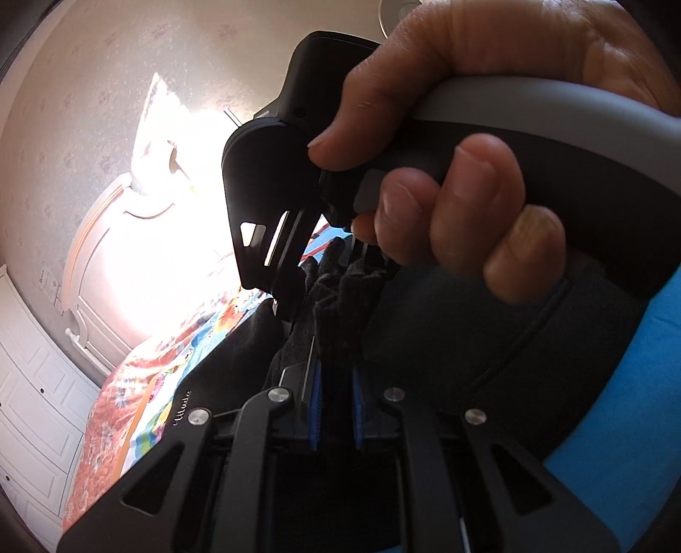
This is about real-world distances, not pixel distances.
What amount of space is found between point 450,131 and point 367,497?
0.16 m

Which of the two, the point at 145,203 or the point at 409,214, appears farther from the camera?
the point at 145,203

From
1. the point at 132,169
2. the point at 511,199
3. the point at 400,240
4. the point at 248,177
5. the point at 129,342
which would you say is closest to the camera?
the point at 511,199

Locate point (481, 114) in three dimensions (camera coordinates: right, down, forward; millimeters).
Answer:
(34, -40, 47)

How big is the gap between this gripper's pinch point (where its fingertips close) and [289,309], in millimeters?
47

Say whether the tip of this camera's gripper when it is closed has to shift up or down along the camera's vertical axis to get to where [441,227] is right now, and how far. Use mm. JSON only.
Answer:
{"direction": "up", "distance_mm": 47}

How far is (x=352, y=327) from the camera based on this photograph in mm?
111

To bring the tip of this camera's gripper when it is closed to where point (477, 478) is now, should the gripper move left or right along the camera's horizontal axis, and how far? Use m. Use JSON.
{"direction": "right", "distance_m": 0.035}

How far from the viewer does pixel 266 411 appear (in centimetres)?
7.0

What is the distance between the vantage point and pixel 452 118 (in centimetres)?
5.4

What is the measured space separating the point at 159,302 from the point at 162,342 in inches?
9.80

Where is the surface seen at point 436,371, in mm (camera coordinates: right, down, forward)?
(55, 52, 136)

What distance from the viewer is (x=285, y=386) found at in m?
0.09

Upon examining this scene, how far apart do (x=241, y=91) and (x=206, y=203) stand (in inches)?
16.07

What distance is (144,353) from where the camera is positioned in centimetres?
82.0

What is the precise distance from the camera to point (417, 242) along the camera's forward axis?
65 millimetres

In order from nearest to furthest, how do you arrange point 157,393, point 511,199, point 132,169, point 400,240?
point 511,199 → point 400,240 → point 157,393 → point 132,169

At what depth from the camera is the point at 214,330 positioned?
1.639ft

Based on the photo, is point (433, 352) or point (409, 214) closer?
point (409, 214)

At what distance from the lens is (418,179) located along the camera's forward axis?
61mm

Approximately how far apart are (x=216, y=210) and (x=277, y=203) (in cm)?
84.1

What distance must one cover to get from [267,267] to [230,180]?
57 mm

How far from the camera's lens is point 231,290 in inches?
25.13

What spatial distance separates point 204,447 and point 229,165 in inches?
3.82

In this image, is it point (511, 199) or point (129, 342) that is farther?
point (129, 342)

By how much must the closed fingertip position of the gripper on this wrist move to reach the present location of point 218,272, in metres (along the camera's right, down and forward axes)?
(-0.372, -0.057, 0.623)

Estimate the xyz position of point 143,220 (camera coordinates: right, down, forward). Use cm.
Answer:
(-74.8, -22.7, 78.3)
